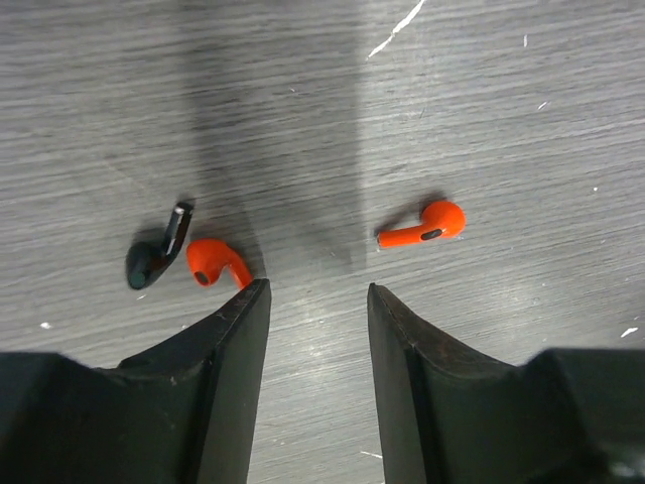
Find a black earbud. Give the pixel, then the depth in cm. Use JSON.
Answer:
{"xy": [156, 257], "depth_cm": 13.0}

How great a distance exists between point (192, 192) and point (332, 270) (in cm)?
6.2

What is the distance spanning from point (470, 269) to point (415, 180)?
58 mm

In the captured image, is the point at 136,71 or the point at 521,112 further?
the point at 521,112

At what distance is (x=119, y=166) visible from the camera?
0.117 metres

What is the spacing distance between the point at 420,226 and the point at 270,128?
0.208ft

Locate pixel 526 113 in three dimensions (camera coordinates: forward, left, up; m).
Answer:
(0.136, -0.071, 0.045)

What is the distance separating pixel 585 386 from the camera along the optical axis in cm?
3.4

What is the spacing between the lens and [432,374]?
0.211 ft

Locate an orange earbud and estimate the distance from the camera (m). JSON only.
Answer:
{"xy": [214, 264], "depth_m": 0.131}

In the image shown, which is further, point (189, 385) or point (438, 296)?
point (438, 296)

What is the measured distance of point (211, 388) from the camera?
2.77 inches

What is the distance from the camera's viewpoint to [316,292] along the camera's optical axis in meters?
0.165

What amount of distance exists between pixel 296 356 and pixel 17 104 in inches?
5.52

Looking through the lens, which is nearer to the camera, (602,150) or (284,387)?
(602,150)

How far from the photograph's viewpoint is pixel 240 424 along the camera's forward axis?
0.315 ft

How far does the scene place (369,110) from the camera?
124 millimetres

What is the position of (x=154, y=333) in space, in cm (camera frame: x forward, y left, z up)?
(15.9, 6.8, -3.6)

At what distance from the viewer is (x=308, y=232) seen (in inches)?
5.76
